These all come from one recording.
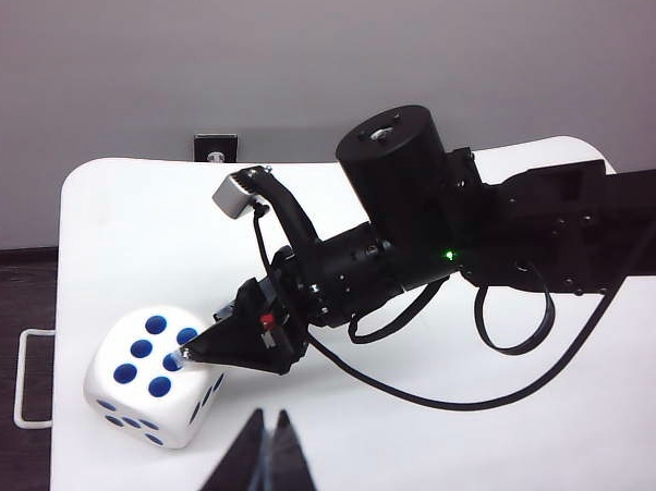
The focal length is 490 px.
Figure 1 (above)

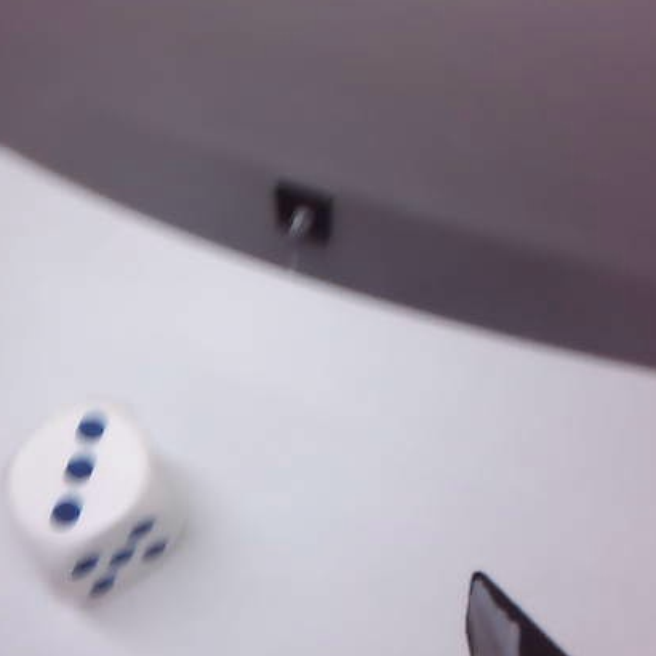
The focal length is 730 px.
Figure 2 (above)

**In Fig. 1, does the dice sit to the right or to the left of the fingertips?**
Left.

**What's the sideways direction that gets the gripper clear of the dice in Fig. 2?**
Right.

